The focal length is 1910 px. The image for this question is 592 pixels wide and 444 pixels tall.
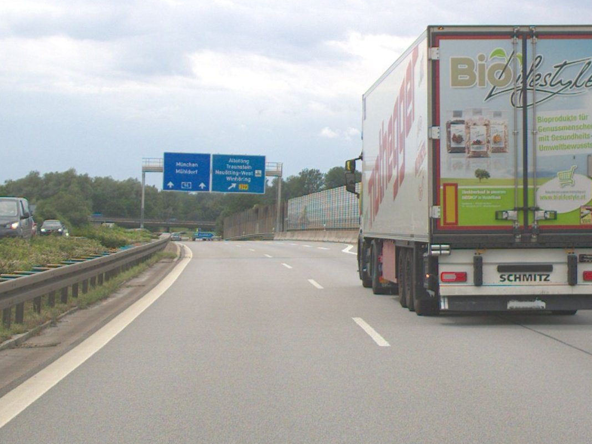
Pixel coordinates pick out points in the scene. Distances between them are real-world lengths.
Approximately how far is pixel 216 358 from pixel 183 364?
3.31 ft

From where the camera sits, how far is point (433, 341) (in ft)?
73.0

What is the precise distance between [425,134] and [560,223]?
4523 millimetres

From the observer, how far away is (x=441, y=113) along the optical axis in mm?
25970

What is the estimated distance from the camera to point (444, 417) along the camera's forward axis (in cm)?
1402

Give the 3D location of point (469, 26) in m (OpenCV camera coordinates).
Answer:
(2.22, -2.47, 24.34)

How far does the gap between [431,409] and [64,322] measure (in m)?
12.4

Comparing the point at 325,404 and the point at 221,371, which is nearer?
the point at 325,404

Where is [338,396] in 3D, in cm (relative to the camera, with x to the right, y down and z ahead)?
(34, 142, 1563)

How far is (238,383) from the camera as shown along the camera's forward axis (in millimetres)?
16937

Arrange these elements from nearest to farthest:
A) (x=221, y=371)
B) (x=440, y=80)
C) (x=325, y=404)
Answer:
(x=325, y=404), (x=221, y=371), (x=440, y=80)

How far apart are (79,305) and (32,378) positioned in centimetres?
1219

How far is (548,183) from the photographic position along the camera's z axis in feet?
80.0

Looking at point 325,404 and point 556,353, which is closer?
point 325,404

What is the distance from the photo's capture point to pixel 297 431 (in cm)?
1330

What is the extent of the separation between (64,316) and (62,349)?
218 inches

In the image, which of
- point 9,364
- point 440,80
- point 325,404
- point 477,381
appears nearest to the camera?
point 325,404

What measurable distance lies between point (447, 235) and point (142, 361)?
7.17 metres

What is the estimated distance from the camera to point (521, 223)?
24.5 m

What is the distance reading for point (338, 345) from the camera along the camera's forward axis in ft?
71.9

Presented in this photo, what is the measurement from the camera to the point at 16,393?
1605 cm

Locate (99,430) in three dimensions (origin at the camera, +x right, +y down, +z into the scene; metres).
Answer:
(-1.38, 1.45, 13.33)

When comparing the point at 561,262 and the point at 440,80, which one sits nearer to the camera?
the point at 561,262
